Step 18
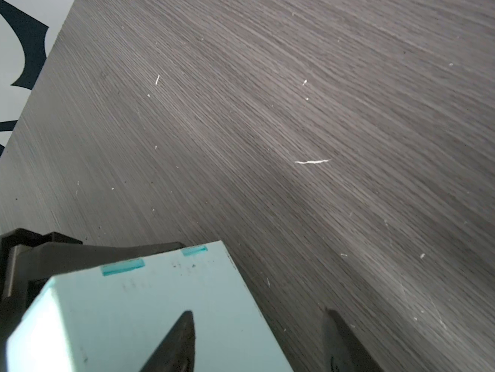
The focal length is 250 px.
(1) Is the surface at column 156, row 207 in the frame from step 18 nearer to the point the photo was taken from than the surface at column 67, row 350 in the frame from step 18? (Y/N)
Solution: N.
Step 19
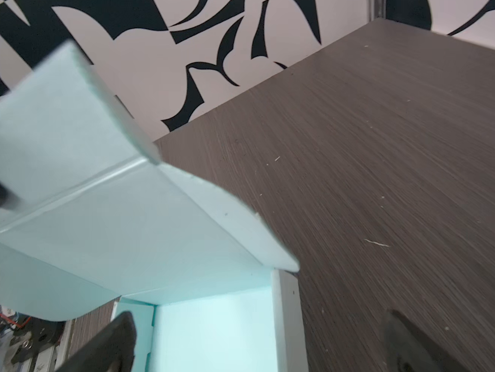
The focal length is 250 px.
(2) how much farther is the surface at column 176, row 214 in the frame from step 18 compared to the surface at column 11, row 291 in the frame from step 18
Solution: 3.5 inches.
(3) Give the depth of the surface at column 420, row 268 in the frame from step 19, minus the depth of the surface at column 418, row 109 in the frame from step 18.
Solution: 3.3 inches.
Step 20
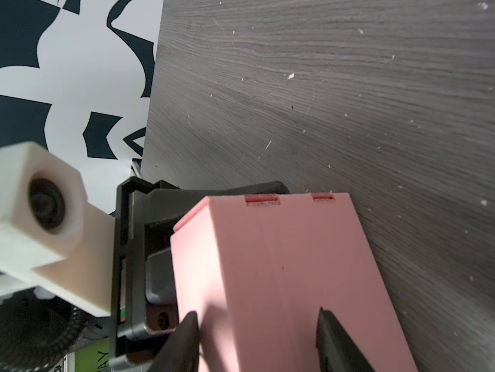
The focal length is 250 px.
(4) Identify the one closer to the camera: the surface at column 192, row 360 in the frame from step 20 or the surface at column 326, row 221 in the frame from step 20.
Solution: The surface at column 192, row 360 in the frame from step 20.
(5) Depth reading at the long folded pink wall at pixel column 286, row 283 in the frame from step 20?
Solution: 4.0 inches.
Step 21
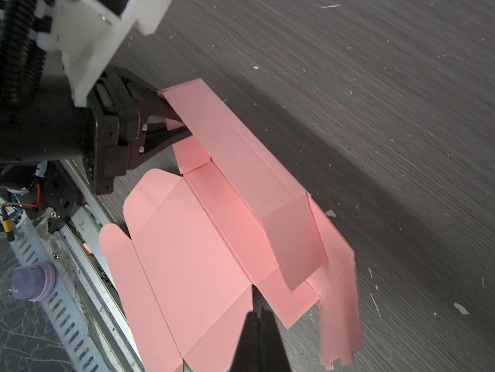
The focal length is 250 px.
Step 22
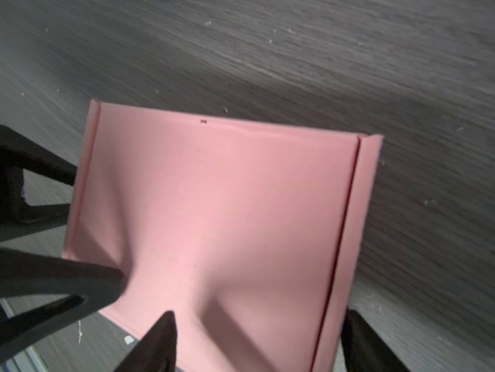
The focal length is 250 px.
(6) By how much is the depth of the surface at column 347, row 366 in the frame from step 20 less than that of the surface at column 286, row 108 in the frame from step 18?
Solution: 4.7 inches.
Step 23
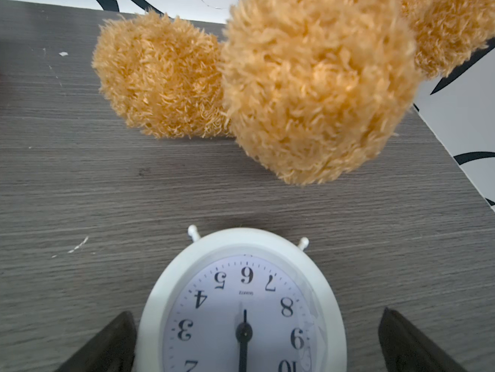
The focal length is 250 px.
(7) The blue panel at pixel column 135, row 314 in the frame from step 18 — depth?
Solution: 4.3 inches.
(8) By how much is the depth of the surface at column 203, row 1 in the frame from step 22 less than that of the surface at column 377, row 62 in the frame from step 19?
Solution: 11.5 inches.
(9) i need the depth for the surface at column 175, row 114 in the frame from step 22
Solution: 4.8 inches.
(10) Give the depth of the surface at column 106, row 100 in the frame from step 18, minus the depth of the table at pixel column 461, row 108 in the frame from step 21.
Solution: 2.4 inches.
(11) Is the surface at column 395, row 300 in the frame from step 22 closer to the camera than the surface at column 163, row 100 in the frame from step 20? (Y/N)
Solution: Y.
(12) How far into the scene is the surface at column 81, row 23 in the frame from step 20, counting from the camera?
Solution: 19.3 inches.
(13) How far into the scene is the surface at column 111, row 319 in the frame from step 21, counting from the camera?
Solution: 12.1 inches.
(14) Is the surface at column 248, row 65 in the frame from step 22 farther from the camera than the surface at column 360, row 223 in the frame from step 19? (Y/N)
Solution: N.
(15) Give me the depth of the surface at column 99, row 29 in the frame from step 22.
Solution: 8.3 inches.
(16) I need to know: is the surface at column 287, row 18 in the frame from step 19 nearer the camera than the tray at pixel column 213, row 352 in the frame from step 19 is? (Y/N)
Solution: N.
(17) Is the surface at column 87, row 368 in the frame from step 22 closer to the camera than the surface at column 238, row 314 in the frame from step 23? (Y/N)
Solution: N.
